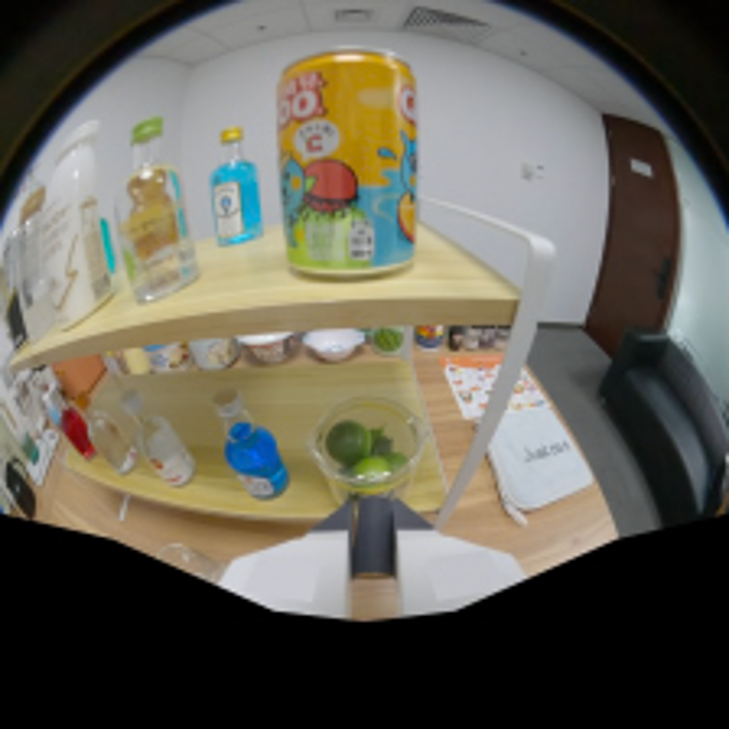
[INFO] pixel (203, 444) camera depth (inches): 9.6
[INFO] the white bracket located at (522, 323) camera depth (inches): 3.7
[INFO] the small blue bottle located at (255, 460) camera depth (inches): 6.8
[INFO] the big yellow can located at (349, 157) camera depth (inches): 2.8
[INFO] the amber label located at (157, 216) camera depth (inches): 3.3
